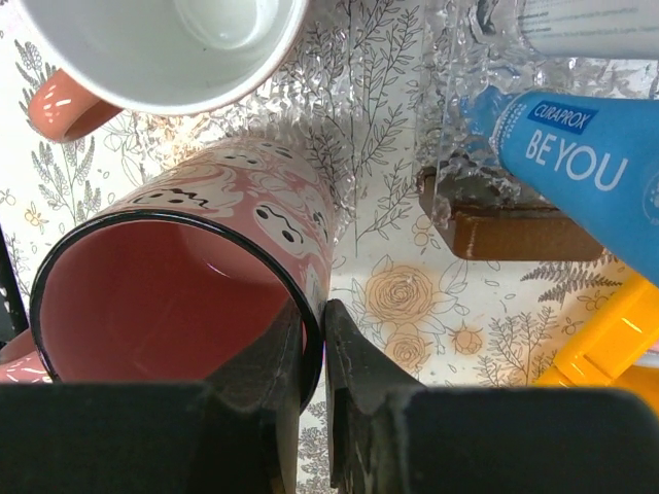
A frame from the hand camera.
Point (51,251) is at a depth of 0.118 m.
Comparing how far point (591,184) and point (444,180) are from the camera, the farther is point (444,180).
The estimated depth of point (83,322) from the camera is 0.141 m.
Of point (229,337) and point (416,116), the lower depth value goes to point (229,337).
